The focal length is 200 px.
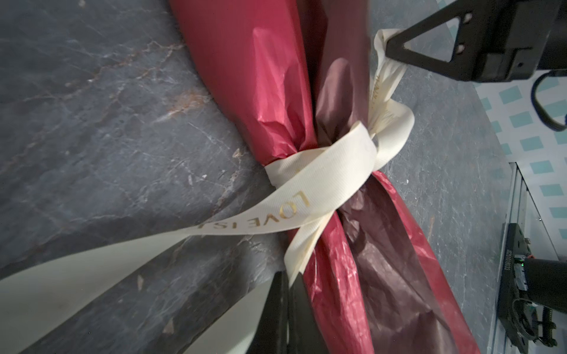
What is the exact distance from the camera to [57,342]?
2.98 inches

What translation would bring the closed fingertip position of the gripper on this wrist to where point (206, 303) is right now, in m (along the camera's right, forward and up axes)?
(-0.041, 0.009, -0.014)

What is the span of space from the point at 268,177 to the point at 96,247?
90 millimetres

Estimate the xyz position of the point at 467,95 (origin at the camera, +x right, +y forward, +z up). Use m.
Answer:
(0.374, 0.412, 0.147)

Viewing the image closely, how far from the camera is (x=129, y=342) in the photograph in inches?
3.37

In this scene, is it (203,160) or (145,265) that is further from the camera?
(203,160)

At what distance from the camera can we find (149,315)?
9.0 cm

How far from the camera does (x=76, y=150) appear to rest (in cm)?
8.9

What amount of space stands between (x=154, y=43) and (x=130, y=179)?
0.248 ft

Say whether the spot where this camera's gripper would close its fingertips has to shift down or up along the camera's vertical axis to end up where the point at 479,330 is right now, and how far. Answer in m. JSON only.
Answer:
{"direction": "down", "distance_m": 0.129}

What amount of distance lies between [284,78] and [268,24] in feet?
0.08

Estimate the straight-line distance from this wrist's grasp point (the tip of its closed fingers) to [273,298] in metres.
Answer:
0.02

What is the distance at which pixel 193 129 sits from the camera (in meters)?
0.12

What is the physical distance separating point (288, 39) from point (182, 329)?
144 mm

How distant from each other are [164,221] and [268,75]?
0.290ft

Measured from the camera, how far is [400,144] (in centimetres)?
13.4

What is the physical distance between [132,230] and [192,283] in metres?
0.04

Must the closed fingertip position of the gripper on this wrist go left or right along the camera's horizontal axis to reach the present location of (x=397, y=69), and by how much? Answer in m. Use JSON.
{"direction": "right", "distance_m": 0.119}

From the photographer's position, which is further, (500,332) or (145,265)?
(500,332)

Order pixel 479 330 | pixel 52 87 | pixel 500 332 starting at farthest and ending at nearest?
pixel 500 332 > pixel 479 330 > pixel 52 87

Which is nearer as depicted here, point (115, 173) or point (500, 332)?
point (115, 173)

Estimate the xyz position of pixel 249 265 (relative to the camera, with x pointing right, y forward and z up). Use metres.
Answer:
(-0.022, 0.118, -0.053)

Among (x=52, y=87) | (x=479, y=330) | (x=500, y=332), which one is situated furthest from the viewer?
(x=500, y=332)

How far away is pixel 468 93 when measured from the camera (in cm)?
42.1

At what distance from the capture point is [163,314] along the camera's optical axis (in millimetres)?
93

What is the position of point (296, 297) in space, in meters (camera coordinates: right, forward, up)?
(0.004, 0.075, -0.045)

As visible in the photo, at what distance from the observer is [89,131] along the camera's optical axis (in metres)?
0.09
